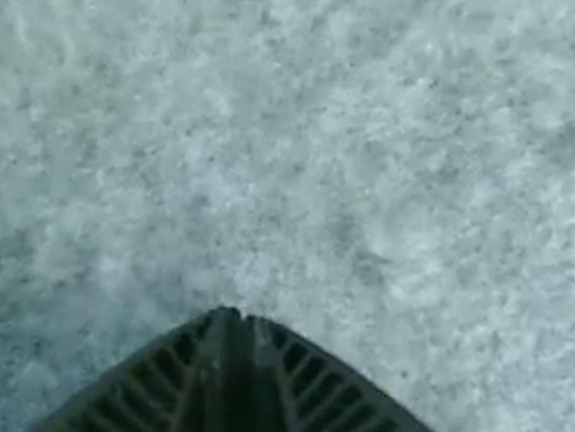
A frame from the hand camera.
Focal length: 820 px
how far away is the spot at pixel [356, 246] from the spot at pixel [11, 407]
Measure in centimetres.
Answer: Roughly 6.2 centimetres in a straight line.
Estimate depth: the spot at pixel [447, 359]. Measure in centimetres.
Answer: About 13.6 centimetres.
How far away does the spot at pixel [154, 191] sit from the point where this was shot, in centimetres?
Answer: 14.0 centimetres, roughly.
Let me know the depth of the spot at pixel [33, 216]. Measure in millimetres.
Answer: Around 141 millimetres.
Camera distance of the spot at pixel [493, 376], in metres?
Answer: 0.135 metres.
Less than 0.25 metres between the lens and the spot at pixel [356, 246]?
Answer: Yes
